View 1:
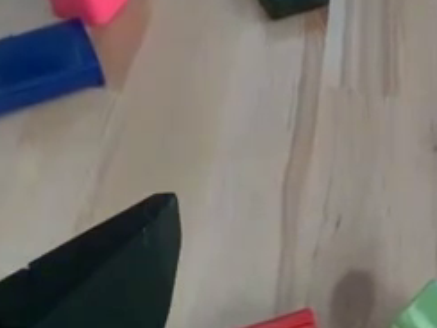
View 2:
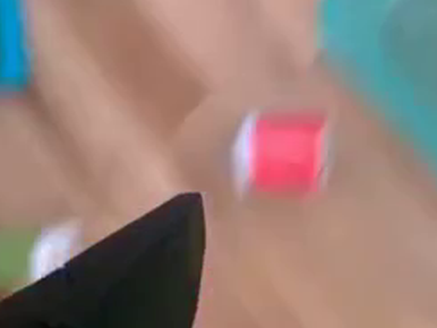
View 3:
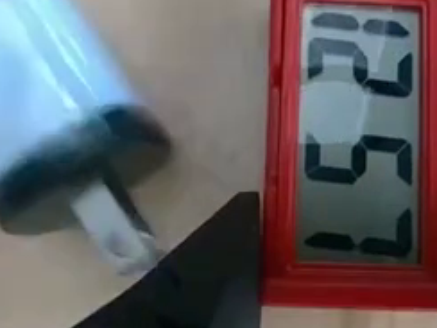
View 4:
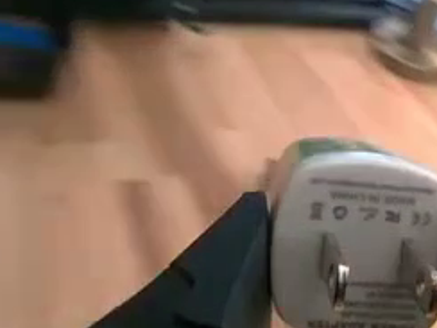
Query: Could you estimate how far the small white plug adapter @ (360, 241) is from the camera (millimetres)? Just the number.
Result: 89
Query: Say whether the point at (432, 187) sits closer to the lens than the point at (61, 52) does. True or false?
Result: true
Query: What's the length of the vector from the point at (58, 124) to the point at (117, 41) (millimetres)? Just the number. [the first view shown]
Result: 56
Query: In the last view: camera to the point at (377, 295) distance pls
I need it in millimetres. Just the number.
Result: 90
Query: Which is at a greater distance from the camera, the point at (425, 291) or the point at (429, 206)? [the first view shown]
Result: point at (429, 206)
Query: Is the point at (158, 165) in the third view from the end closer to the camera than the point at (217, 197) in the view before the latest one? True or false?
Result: false
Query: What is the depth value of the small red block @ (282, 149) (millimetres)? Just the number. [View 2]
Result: 234
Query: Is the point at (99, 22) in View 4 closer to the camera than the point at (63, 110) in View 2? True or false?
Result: false
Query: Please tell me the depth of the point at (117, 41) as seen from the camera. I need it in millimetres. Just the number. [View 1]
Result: 308
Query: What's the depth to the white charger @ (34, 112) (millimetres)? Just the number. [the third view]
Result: 98
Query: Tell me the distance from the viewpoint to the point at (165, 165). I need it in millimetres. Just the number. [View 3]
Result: 126
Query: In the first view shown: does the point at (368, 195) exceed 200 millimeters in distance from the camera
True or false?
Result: true
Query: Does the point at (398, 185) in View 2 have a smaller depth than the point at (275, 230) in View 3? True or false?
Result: false
